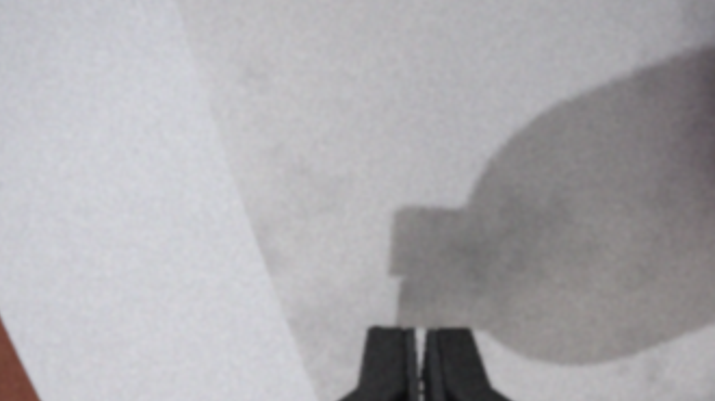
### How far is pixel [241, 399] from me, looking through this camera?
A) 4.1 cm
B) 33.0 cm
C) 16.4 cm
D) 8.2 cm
C

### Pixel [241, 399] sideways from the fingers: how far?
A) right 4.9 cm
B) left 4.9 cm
B

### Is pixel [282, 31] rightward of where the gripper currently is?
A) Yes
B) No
B

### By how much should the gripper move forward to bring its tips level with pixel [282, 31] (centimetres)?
1.6 cm

